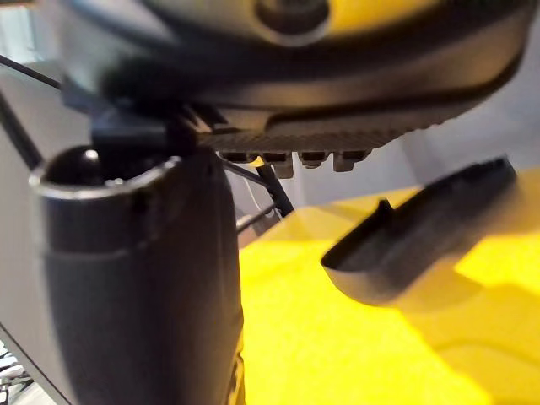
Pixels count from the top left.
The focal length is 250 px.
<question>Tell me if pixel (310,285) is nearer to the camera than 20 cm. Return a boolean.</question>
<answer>false</answer>
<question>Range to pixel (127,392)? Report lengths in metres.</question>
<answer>About 0.047 m.</answer>
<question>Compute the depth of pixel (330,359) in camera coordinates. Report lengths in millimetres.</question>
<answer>219 mm.</answer>
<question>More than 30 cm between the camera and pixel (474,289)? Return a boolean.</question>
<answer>false</answer>
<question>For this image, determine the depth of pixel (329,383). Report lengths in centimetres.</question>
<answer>20.1 cm, roughly.</answer>
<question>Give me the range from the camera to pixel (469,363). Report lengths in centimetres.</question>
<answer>Its depth is about 17.0 cm.</answer>
